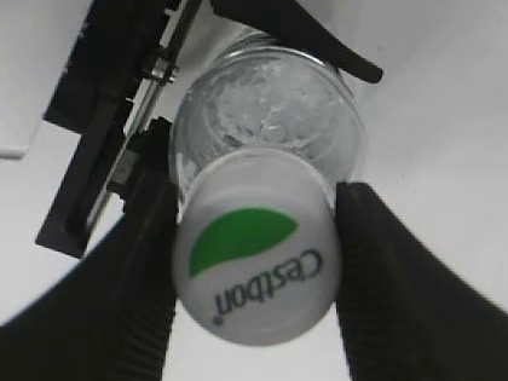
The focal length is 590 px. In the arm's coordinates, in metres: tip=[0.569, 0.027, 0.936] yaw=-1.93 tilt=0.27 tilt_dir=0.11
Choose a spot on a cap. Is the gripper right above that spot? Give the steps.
Cap: pixel (257, 261)
Where the gripper would land: (258, 228)
Gap right in the picture ≈ 0.002 m
Gap up in the picture ≈ 0.001 m
Picture right, in the arm's axes = (cos(yaw), sin(yaw)) = (cos(-1.93), sin(-1.93)) = (-0.352, -0.936)
Picture up, in the arm's axes = (-sin(yaw), cos(yaw)) = (0.936, -0.352)
Move = gap right × picture right + gap up × picture up = 0.002 × (-0.352, -0.936) + 0.001 × (0.936, -0.352) = (0.000, -0.002) m
Goal = tip + move = (0.569, 0.027) + (0.000, -0.002) = (0.569, 0.025) m
Distance to move = √(0.000² + (-0.002)²) = 0.002 m
Lined up (within 0.02 m)? 0.002 < 0.02, so yes
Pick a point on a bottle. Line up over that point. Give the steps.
Bottle: pixel (267, 128)
Where the gripper would land: (258, 228)
Gap right in the picture ≈ -0.002 m
Gap up in the picture ≈ 0.009 m
Picture right, in the arm's axes = (cos(yaw), sin(yaw)) = (cos(-1.93), sin(-1.93)) = (-0.352, -0.936)
Picture up, in the arm's axes = (-sin(yaw), cos(yaw)) = (0.936, -0.352)
Move = gap right × picture right + gap up × picture up = -0.002 × (-0.352, -0.936) + 0.009 × (0.936, -0.352) = (0.009, -0.001) m
Goal = tip + move = (0.569, 0.027) + (0.009, -0.001) = (0.578, 0.026) m
Distance to move = √(0.009² + (-0.001)²) = 0.009 m
Lined up already (within 0.02 m)? 0.009 < 0.02, so yes
